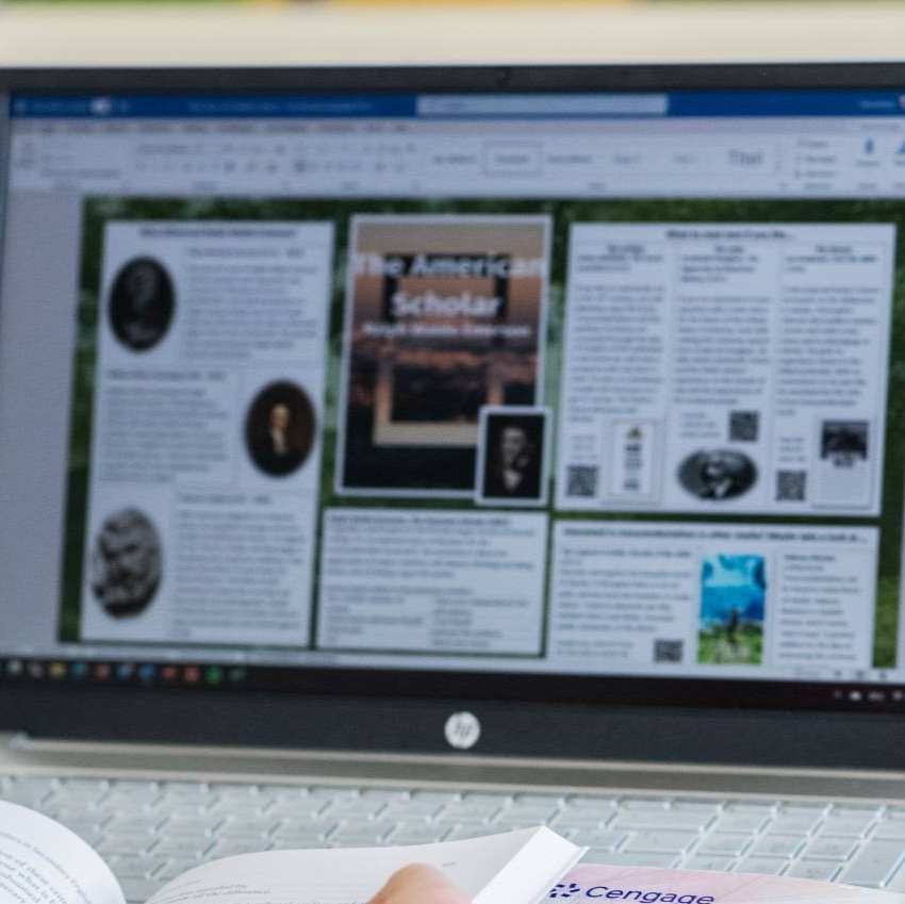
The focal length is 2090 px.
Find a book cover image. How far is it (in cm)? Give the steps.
Location: (437, 345)
Opposite edges: (383, 494), (479, 217)
Apparent size = sqrt((479 - 383)^2 + (494 - 217)^2) = 293 px
True size ≈ 10.0 cm
Depth = focal length * true size / apparent size = 2090 * 10.0 / 293 = 71.3 cm
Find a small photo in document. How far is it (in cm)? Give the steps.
Location: (731, 609)
Opposite edges: (728, 664), (735, 553)
Apparent size = sqrt((735 - 728)^2 + (664 - 553)^2) = 111 px
True size ≈ 3.7 cm
Depth = focal length * true size / apparent size = 2090 * 3.7 / 111 = 69.7 cm
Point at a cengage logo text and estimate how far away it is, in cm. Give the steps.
Location: (628, 894)
Opposite edges: (552, 888), (716, 901)
Apparent size = sqrt((716 - 552)^2 + (901 - 888)^2) = 165 px
True size ≈ 4.5 cm
Depth = focal length * true size / apparent size = 2090 * 4.5 / 165 = 57.0 cm
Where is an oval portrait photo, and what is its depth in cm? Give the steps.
Location: (126, 563)
Opposite edges: (121, 617), (131, 509)
Apparent size = sqrt((131 - 121)^2 + (617 - 509)^2) = 108 px
True size ≈ 3.7 cm
Depth = focal length * true size / apparent size = 2090 * 3.7 / 108 = 71.6 cm
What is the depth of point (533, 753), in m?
0.699
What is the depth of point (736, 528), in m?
0.690
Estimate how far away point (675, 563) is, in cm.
69.3
